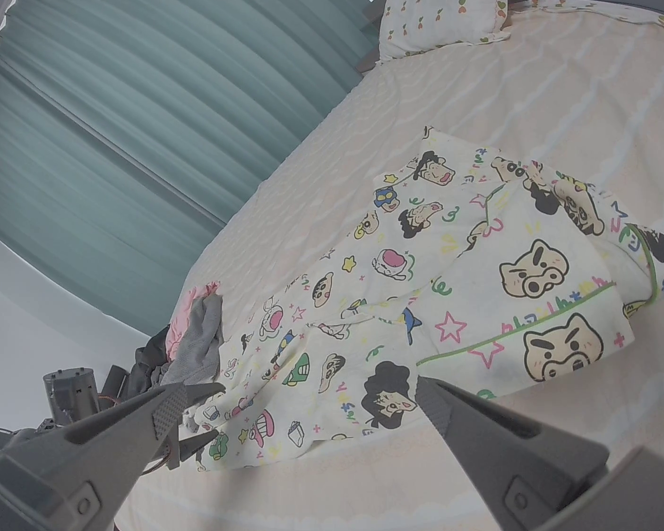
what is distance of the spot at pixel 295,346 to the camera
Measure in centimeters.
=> Close to 33.0 centimeters.
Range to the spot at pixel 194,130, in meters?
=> 1.203 meters.
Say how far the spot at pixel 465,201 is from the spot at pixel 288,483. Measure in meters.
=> They're about 0.356 meters apart.
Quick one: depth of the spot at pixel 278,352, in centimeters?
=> 34.5 centimeters, roughly.
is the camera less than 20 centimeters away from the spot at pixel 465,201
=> No
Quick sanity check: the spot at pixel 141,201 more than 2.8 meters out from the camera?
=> No
